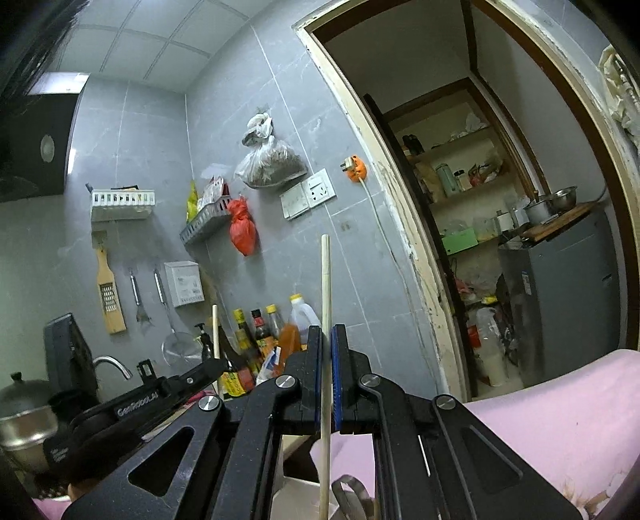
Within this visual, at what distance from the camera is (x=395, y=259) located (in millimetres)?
581

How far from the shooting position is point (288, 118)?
67.8 centimetres

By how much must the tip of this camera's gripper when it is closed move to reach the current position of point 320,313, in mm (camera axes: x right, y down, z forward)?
(-6, 90, 580)

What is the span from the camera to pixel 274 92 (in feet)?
2.278

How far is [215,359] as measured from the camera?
193 millimetres

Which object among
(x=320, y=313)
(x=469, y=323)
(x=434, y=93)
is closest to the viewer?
(x=320, y=313)

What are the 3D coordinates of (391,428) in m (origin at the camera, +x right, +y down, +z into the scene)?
(0.020, 0.045, 0.057)

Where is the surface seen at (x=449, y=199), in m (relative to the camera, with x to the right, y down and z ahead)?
(0.950, -0.521, 1.607)

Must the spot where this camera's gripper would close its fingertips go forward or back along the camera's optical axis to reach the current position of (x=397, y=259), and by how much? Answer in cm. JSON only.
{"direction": "forward", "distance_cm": 44.8}

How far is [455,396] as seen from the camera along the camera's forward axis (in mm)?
536

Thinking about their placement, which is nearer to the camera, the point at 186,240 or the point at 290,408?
the point at 290,408

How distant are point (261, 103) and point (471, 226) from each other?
159.8 centimetres

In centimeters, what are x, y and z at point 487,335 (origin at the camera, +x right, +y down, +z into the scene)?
(98.1, 39.3, 118.5)

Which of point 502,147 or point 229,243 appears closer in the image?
point 229,243

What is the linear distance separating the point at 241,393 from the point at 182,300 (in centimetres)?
37.4

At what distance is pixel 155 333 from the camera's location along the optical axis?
2.233ft

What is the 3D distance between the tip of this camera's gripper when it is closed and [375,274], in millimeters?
498

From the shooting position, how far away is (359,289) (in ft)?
2.085

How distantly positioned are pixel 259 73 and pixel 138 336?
3.506ft

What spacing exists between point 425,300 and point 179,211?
97.7 centimetres

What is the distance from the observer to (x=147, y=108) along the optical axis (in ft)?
2.670

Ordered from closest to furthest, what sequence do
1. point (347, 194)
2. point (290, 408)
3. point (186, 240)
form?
point (290, 408), point (347, 194), point (186, 240)

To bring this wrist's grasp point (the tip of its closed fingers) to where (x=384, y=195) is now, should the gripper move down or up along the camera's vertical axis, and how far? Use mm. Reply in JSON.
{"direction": "up", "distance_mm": 220}

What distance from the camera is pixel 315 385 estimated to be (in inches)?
3.07

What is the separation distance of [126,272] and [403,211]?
34.93 inches

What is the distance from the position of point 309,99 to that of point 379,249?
0.516 meters

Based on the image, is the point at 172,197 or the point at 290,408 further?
the point at 172,197
